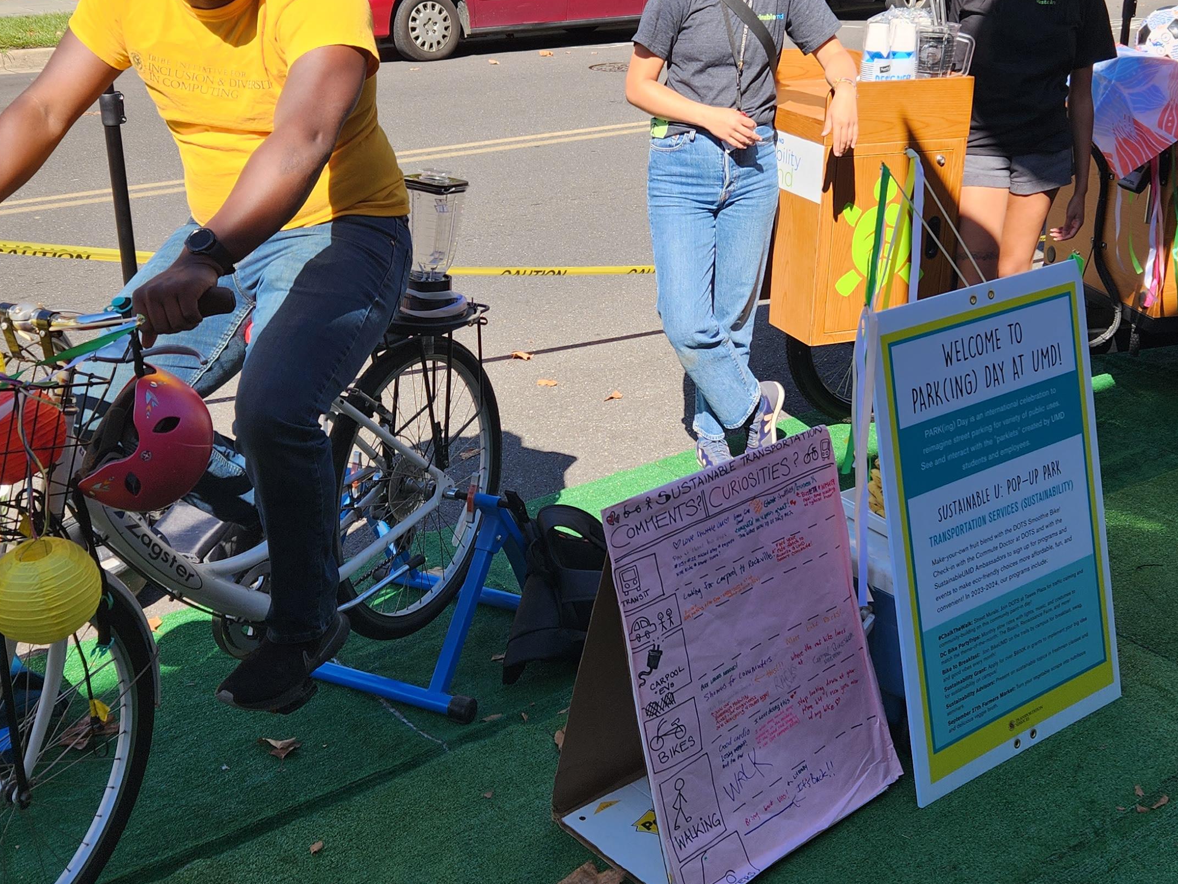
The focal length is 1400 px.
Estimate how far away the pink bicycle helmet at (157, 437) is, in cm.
272.7
